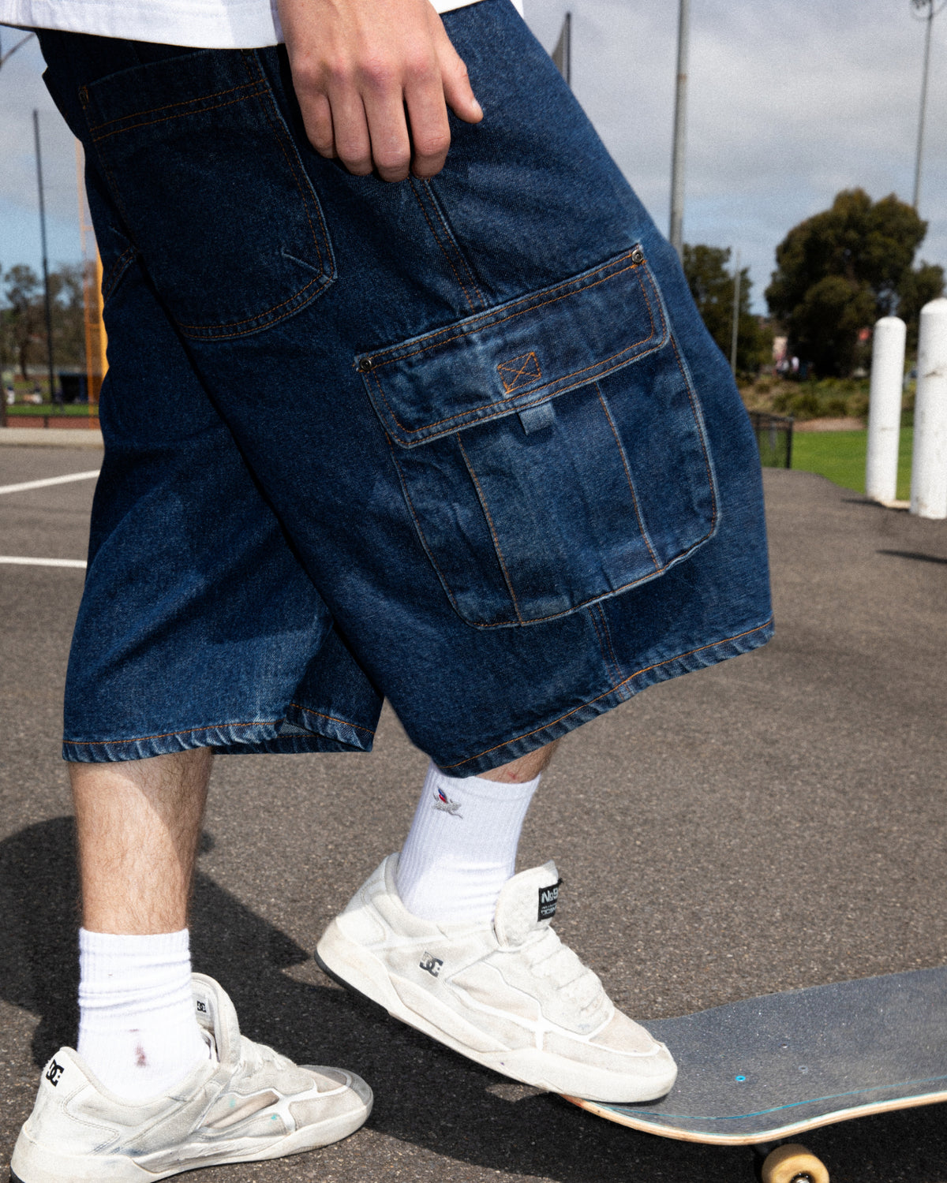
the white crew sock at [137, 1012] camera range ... 1.2 metres
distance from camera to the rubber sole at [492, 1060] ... 1.3 metres
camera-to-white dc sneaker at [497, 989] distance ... 1.3 metres
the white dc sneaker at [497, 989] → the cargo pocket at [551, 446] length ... 0.4 metres
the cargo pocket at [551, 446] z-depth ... 1.2 metres
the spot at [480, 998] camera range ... 1.3 metres
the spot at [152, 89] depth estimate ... 1.1 metres
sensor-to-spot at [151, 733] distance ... 1.2 metres
